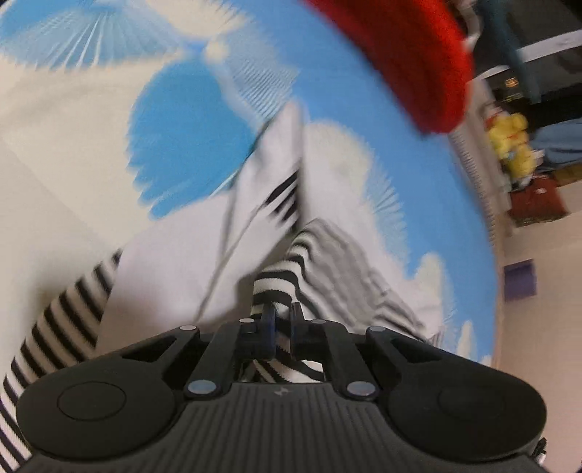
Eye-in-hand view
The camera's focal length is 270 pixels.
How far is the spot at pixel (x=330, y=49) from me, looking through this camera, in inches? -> Roughly 15.0 inches.
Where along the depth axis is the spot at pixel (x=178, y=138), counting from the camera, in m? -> Depth: 0.187 metres.
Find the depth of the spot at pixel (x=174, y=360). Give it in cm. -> Maybe 7.0 centimetres.
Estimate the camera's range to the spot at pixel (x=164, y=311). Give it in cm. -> Depth: 15.8 centimetres.
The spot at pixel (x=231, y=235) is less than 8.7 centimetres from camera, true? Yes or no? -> No.
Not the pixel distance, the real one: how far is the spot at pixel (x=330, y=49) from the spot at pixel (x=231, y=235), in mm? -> It comes to 399 millimetres.
